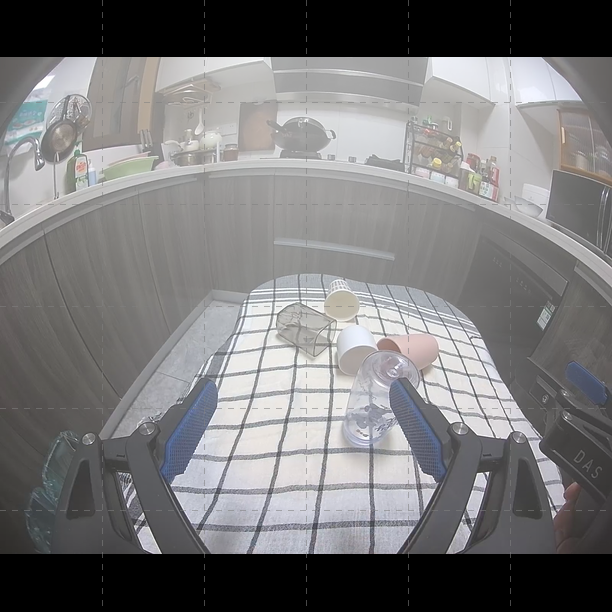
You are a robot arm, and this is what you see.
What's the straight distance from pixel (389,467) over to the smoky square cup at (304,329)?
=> About 25.5 cm apart.
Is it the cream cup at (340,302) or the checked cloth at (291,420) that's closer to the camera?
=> The checked cloth is closest.
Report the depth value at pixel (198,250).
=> Maybe 111.3 cm.
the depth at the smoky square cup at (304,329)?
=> About 39.6 cm.
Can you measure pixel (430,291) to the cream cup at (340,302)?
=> I'd say 86.4 cm.
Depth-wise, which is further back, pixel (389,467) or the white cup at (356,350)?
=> My answer is the white cup at (356,350).
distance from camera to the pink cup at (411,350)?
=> It's 34.5 cm away.
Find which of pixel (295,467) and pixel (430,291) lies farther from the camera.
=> Pixel (430,291), I'd say.
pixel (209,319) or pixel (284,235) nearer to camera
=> That would be pixel (284,235).
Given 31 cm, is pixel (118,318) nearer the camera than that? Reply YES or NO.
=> NO
